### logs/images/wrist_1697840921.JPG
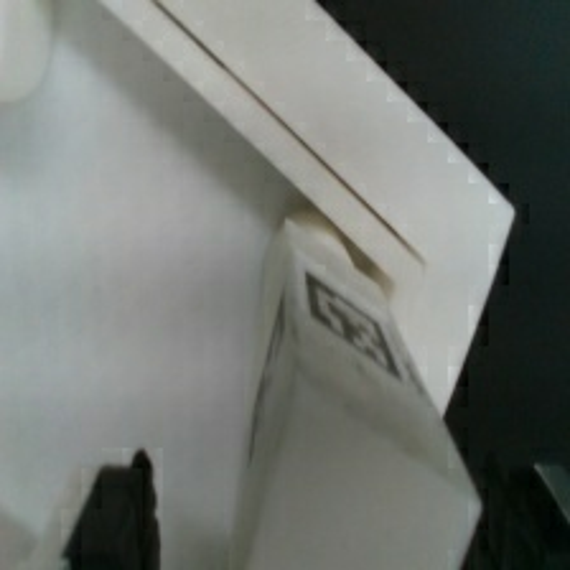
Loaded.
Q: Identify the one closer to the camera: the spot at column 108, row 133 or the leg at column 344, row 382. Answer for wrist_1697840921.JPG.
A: The leg at column 344, row 382.
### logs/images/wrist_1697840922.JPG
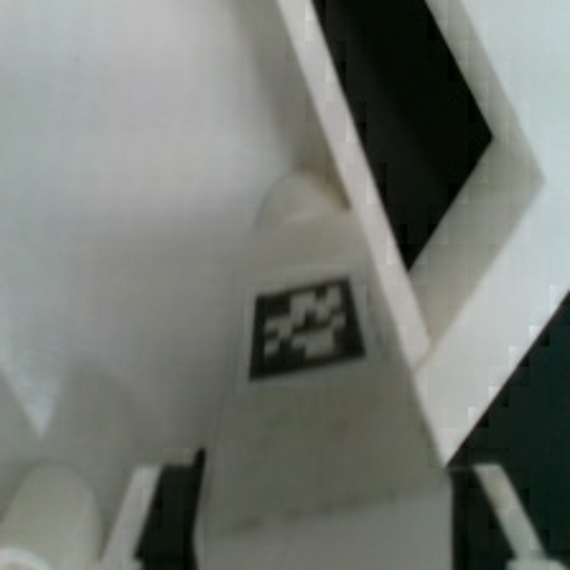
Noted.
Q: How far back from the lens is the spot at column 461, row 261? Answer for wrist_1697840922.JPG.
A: 0.119 m from the camera.
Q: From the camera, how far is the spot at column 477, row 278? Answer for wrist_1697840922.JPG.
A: I'd estimate 0.111 m.
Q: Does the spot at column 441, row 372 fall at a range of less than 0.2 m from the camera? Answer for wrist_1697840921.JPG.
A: yes
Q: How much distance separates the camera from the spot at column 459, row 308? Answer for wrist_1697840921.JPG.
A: Close to 0.123 m.
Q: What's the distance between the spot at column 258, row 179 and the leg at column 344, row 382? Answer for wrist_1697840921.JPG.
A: Estimated: 0.089 m.
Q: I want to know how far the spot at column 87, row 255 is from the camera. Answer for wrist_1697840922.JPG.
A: The depth is 0.135 m.
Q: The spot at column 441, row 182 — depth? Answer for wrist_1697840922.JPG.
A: It's roughly 0.132 m from the lens.
